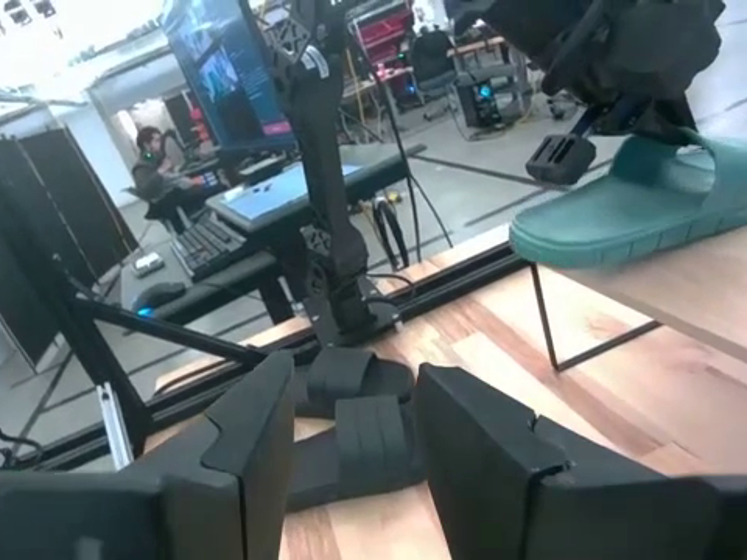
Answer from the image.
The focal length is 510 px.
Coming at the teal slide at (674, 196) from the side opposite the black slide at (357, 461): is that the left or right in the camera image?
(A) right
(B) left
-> A
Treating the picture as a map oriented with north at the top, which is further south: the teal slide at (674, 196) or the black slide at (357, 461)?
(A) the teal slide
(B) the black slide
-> B
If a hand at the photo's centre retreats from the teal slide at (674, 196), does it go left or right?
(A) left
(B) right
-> A
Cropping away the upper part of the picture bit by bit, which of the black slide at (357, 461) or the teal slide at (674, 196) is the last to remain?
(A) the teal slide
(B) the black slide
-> B
